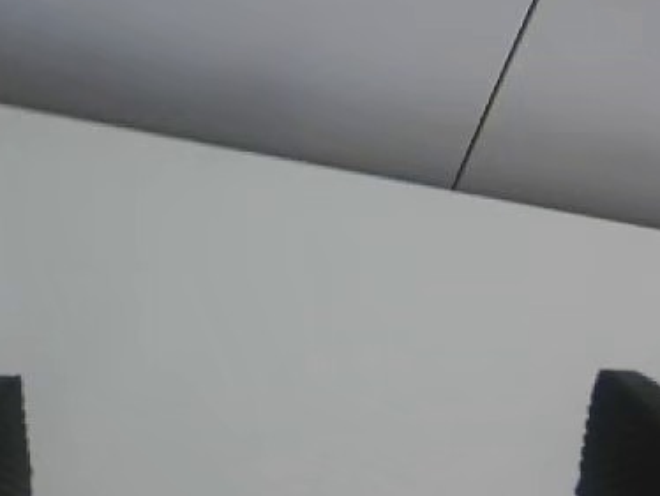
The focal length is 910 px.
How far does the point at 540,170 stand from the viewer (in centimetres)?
72.5

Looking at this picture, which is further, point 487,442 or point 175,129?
point 175,129

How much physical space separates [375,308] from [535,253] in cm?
13.2

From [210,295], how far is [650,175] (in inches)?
14.48

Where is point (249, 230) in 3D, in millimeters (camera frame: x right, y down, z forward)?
(-55, -12, 618)

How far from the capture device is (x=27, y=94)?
26.84 inches

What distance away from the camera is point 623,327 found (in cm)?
63.2

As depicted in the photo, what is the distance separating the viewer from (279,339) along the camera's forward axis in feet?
1.90

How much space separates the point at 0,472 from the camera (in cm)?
11.3

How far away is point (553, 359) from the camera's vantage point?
60.7 centimetres

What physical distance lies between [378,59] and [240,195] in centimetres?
13.5

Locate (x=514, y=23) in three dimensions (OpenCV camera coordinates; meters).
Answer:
(0.121, -0.147, 0.598)

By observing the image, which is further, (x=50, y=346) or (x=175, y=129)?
(x=175, y=129)

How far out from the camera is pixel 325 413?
0.56 metres

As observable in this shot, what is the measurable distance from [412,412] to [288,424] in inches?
3.07

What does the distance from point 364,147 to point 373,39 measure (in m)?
0.11

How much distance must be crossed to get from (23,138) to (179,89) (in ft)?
0.38

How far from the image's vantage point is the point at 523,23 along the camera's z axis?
0.60 m

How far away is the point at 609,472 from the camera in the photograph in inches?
4.55

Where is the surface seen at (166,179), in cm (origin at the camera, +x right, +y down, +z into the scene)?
(-11.3, -4.8, 62.8)
